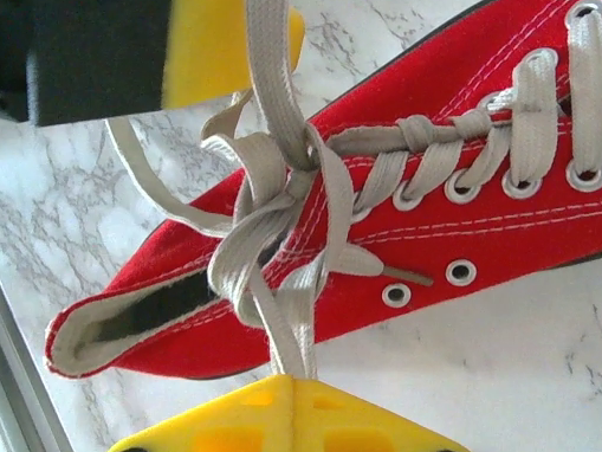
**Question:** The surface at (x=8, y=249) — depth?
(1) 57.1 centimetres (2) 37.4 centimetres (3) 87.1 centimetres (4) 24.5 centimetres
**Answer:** (4)

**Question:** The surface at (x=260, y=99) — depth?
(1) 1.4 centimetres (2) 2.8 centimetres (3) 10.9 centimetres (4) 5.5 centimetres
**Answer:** (3)

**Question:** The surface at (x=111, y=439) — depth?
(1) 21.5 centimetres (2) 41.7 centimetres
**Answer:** (1)

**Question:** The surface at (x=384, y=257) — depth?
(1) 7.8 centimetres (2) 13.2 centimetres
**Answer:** (2)

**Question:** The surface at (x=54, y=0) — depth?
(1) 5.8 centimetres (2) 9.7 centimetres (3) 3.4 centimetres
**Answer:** (2)

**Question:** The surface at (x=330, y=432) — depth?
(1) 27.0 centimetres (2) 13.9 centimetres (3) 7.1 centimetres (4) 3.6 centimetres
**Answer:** (3)

